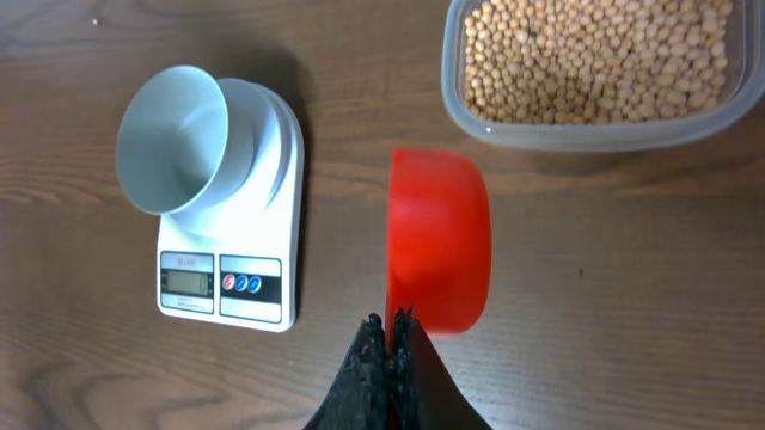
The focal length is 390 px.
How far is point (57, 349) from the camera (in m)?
0.44
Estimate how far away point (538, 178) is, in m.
0.28
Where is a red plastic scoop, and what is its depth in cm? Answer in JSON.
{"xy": [439, 227], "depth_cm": 10.7}
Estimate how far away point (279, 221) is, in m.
0.33
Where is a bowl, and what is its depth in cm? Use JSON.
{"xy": [612, 137], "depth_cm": 20.0}
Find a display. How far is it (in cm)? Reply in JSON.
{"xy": [187, 282], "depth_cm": 36.1}
